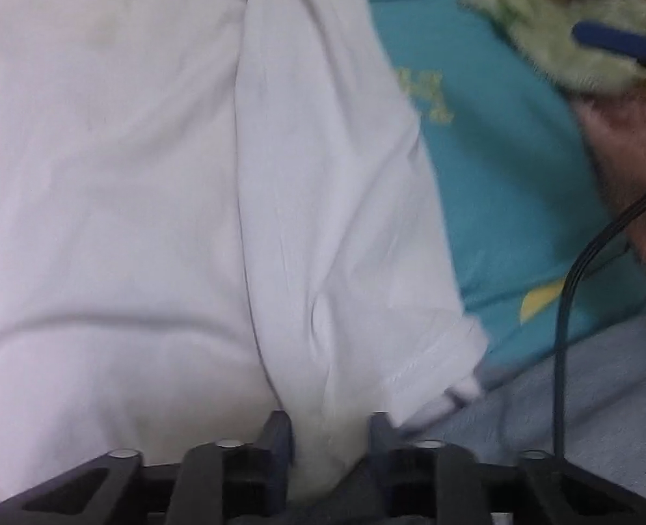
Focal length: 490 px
The segment joining the teal bed sheet at (494, 179) and the sleeve hem at (429, 367) has a length of 14.7cm.
The white T-shirt at (98, 166) appears at a camera distance of 20.9cm.
The image puts the teal bed sheet at (494, 179) at a depth of 29.0cm.
